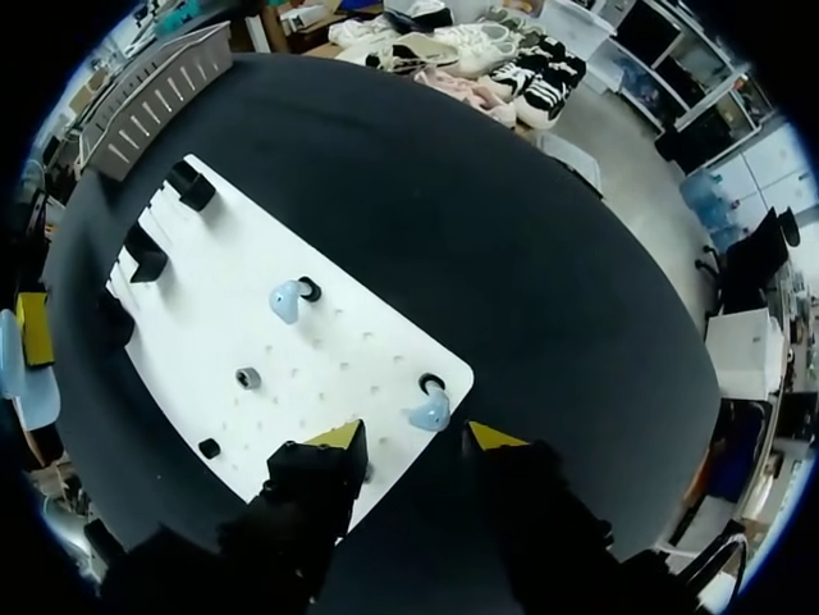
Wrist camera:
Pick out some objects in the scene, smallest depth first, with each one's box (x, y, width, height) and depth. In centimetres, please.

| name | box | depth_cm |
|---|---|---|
| light blue plastic part | [269, 281, 33, 43] | 10.5 |
| light blue plastic part | [408, 383, 42, 49] | 10.6 |
| black plastic block | [198, 438, 22, 22] | 11.6 |
| metal nut | [235, 368, 26, 22] | 12.4 |
| white perforated board | [107, 155, 366, 373] | 12.9 |

